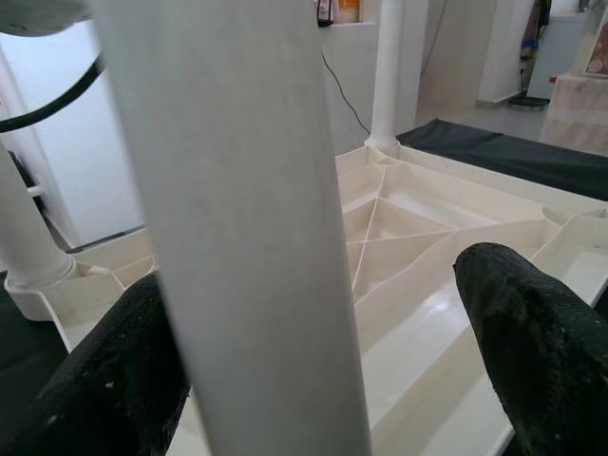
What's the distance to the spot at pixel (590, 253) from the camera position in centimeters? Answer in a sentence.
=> Along the camera's viewing axis, the spot at pixel (590, 253) is 35.3 centimetres out.
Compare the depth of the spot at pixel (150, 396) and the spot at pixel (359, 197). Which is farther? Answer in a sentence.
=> Of the spot at pixel (150, 396) and the spot at pixel (359, 197), the one farther from the camera is the spot at pixel (359, 197).
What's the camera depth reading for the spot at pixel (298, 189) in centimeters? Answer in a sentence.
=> The estimated depth of the spot at pixel (298, 189) from the camera is 6.1 centimetres.
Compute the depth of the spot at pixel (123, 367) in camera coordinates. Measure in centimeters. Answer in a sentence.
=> The distance between the lens and the spot at pixel (123, 367) is 6.1 centimetres.
